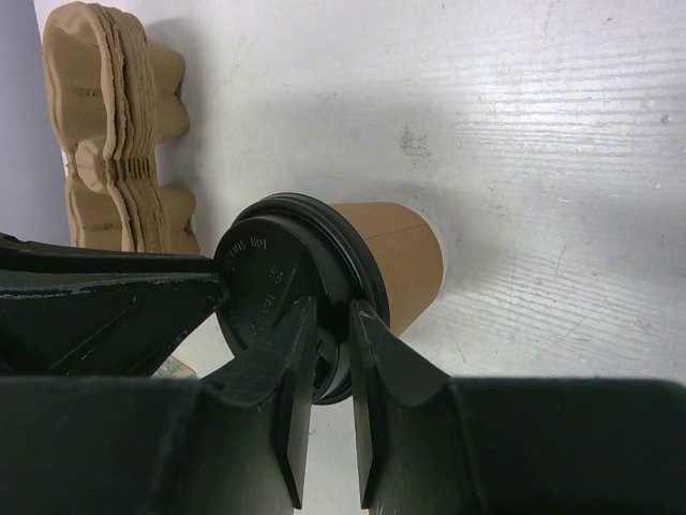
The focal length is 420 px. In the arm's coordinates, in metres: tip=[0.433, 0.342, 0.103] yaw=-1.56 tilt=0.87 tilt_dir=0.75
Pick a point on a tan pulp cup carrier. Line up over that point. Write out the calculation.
Tan pulp cup carrier: at (113, 79)
Where the gripper would land: (384, 284)
Error right in the picture ≈ -0.203 m
Error up in the picture ≈ 0.094 m
Picture right, in the arm's axes = (cos(yaw), sin(yaw)) = (cos(-1.56), sin(-1.56)) = (0.011, -1.000)
Picture up, in the arm's axes = (-sin(yaw), cos(yaw)) = (1.000, 0.011)
Move = error right * picture right + error up * picture up = -0.203 * (0.011, -1.000) + 0.094 * (1.000, 0.011) = (0.092, 0.204) m
New position = tip + move = (0.433, 0.342) + (0.092, 0.204) = (0.525, 0.546) m
Length of the move = sqrt(0.092^2 + 0.204^2) = 0.224 m
Lined up to begin with (within 0.02 m)? 0.224 >= 0.02, so no
